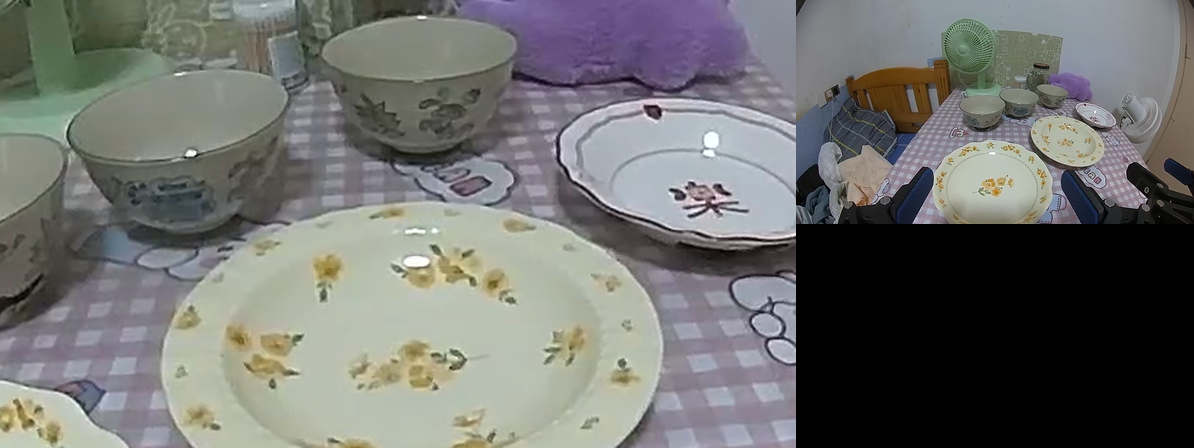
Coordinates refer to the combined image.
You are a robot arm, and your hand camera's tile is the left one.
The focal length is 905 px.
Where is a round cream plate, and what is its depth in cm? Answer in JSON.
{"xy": [412, 355], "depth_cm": 39.1}
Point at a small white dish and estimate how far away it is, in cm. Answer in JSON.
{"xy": [704, 179], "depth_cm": 50.9}
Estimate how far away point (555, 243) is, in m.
0.412
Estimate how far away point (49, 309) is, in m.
0.449
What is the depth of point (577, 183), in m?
0.457
